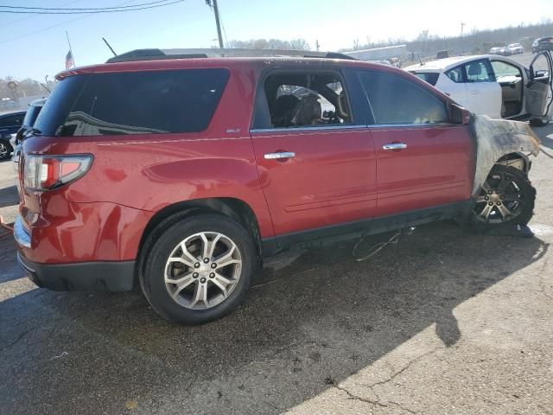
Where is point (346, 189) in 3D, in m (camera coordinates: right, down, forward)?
(0.56, -0.14, 3.31)

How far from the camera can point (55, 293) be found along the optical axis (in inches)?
143

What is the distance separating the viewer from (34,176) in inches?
99.0

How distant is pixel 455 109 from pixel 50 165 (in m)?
3.36

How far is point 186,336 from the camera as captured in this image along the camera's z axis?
281 centimetres

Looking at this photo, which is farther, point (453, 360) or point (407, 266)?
point (407, 266)

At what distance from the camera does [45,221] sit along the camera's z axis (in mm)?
2529

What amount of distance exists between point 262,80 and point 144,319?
6.51 feet

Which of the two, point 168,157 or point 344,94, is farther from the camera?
point 344,94

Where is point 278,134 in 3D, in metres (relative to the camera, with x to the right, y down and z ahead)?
(0.02, -0.54, 3.01)

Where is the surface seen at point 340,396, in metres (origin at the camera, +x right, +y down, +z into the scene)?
(0.34, 1.01, 2.19)

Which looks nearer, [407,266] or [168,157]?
[168,157]

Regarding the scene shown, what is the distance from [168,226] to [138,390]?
100 centimetres

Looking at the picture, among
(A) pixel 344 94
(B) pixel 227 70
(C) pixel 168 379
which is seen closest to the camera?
(C) pixel 168 379

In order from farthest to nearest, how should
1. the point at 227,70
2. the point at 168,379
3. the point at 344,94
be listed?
the point at 344,94 → the point at 227,70 → the point at 168,379

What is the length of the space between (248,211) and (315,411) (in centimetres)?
145

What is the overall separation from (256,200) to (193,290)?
80 centimetres

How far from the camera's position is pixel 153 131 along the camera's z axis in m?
2.65

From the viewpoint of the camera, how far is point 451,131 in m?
3.79

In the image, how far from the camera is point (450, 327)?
2738 mm

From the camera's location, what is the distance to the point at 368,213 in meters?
3.49

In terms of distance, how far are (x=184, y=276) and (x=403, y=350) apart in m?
1.51

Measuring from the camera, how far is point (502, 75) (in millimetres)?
9898
